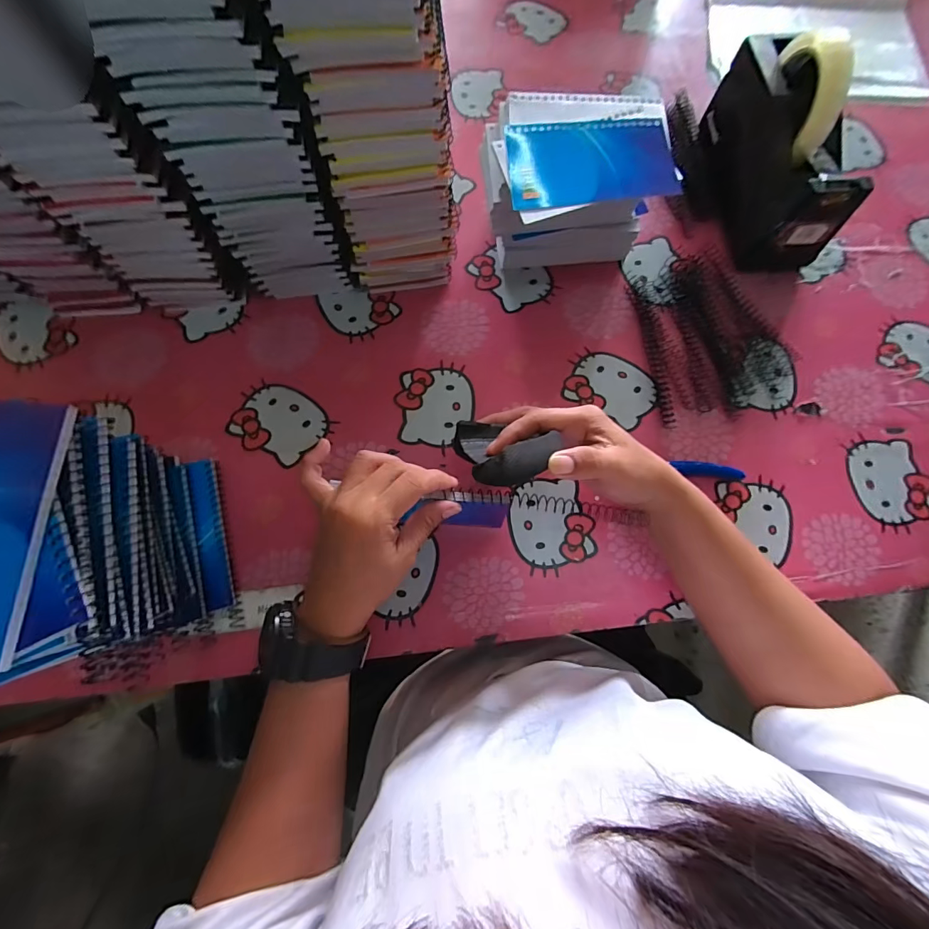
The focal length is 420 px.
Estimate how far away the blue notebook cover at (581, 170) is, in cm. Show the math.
Edges: (508, 169), (670, 151)
Physical size ≈ 13.0 cm
Apparent size = sqrt((670 - 508)^2 + (169 - 151)^2) = 163 px
Distance from the camera = focal length * physical size / apparent size = 420 * 13.0 / 163 = 33.5 cm
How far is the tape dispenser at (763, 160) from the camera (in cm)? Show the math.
Edges: (783, 36), (783, 272)
Physical size ≈ 23.1 cm
Apparent size = 272 - 36 = 236 px
Distance from the camera = focal length * physical size / apparent size = 420 * 23.1 / 236 = 41.1 cm
